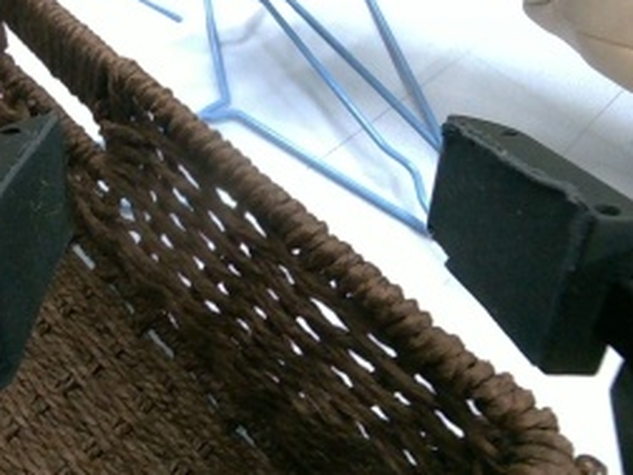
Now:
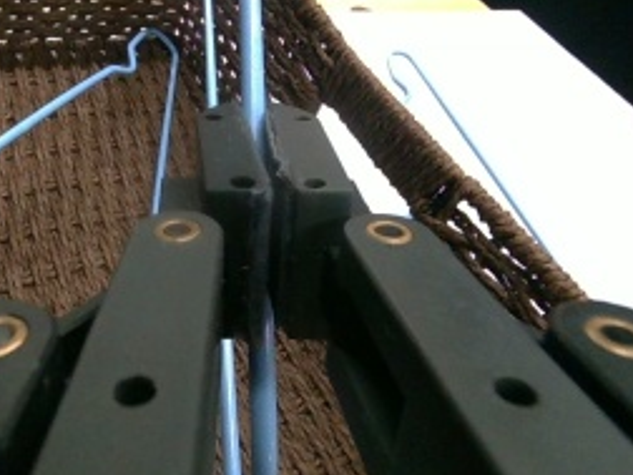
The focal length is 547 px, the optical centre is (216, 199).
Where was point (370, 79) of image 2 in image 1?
out of view
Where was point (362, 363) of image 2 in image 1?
on the gripper
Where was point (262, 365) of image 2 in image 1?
moved
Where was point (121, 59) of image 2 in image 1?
out of view
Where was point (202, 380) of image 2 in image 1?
on the gripper
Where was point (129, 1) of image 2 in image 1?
out of view
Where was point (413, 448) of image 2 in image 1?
on the gripper
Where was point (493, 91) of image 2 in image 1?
out of view
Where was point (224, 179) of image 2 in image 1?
on the gripper
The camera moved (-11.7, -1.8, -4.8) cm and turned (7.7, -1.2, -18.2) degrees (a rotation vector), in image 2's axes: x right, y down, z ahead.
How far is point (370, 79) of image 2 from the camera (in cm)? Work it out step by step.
In image 1: out of view, so can't triangulate
Depth by eye: about 25.1 cm
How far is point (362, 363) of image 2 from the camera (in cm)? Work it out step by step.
In image 1: it moves with the camera, so can't triangulate
Depth by eye: about 8.0 cm
